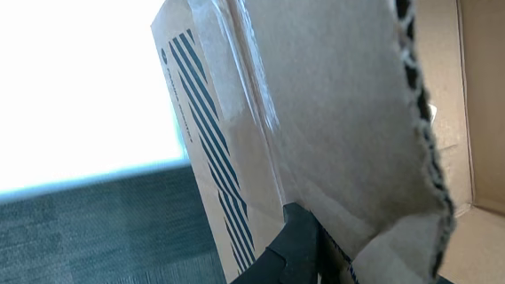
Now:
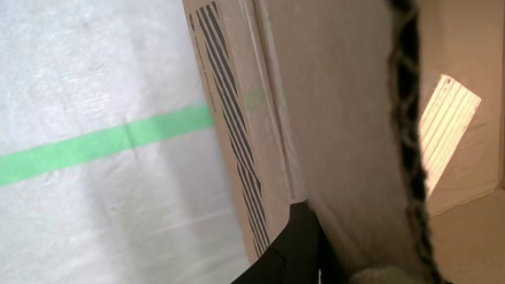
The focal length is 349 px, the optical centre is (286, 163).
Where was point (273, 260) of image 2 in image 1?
on the gripper
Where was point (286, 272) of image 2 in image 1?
on the gripper
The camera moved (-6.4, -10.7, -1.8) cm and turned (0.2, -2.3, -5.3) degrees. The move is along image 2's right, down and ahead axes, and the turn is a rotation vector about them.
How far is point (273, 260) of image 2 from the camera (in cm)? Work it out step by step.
Match in image 1: it moves with the camera, so can't triangulate
Depth ~ 6.7 cm
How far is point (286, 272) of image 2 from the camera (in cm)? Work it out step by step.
Match in image 1: it moves with the camera, so can't triangulate
Depth ~ 6.2 cm
